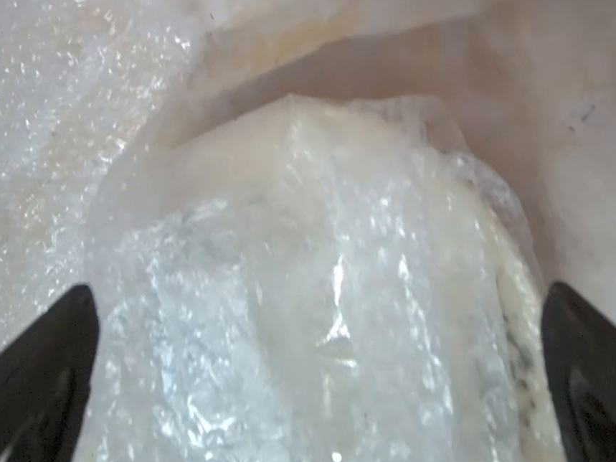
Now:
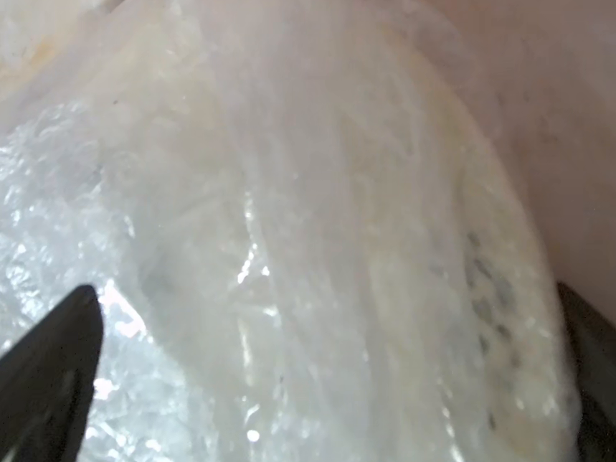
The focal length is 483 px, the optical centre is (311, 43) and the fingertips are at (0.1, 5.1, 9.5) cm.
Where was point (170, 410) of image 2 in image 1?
[278, 436]
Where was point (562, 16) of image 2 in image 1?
[568, 170]
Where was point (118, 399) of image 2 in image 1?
[234, 428]
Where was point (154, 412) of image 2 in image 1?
[263, 438]
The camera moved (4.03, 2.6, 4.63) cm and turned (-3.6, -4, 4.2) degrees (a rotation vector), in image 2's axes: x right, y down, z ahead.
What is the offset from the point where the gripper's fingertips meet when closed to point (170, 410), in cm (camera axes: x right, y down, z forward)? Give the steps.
Same point in image 1: (278, 436)
Lens distortion: small
Without the rotation = (278, 436) rotated by (3.6, 4, -4.2) degrees = (339, 388)
Parallax in x = 339 − 170 = 169 px
Pixels from centre = 339 − 311 = 28 px
Depth = (focal length × move right − pixels from centre × move ahead) / parallax = (483 × 4.03 − 28 × 4.63) / 169 = (1946.49 − 129.64) / 169 = 1816.85 / 169 = 10.8 cm
Right of the camera ≈ -3.2 cm
Down from the camera ≈ 7.7 cm
From the fingertips = (right, down, depth) − fingertips = (-3.2, 7.7, 10.8) − (0.1, 5.1, 9.5) = (-3.3, 2.6, 1.3) cm
Would the fingertips close on that exact spot? no
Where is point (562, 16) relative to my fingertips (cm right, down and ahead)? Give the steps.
Same point in image 1: (568, 170)
Lens distortion: small, but non-square pixels can throw off triangulation
Depth ≈ 9.8 cm
Right of the camera = (x − centre x) × depth / focal length = (562 − 311) × 9.8 / 483 = 5.1 cm
Down from the camera = (y − centre y) × depth / focal length = (16 − 43) × 9.8 / 483 = -0.5 cm
From the fingertips = (right, down, depth) − fingertips = (5.1, -0.5, 9.8) − (0.1, 5.1, 9.5) = (5.0, -5.6, 0.3) cm
Would the fingertips close on that exact spot? no
